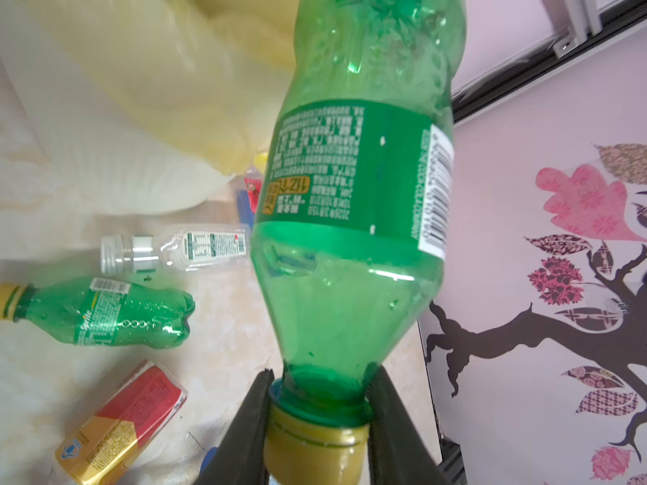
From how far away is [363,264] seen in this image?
0.203ft

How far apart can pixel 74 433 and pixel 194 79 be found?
0.31 metres

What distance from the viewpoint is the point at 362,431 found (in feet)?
0.23

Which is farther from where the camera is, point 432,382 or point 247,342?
point 432,382

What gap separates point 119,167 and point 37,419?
0.24 meters

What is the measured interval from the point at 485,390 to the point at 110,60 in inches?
31.10

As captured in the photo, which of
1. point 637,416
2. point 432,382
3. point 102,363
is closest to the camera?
point 102,363

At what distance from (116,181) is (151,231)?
10.6 cm

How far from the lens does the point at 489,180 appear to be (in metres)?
0.62

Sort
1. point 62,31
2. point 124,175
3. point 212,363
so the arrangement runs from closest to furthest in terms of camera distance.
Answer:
point 62,31, point 124,175, point 212,363

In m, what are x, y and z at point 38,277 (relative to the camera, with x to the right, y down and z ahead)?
(-0.288, 0.032, 0.267)

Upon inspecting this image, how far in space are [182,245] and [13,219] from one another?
0.518 ft

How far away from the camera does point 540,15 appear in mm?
470

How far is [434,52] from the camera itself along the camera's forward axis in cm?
7.5

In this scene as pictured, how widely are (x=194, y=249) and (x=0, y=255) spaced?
0.561ft

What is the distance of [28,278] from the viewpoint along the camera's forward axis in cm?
26.2

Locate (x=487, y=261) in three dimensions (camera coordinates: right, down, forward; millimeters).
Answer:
(369, 38, 626)

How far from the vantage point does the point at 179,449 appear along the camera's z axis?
31.8 centimetres

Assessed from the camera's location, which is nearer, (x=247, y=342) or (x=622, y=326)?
(x=247, y=342)

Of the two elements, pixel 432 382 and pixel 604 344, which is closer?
pixel 604 344

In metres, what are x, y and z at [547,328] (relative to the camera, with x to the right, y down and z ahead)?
(0.436, 0.156, 0.548)

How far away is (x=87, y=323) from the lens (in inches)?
9.56

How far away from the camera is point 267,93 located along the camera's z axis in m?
0.12
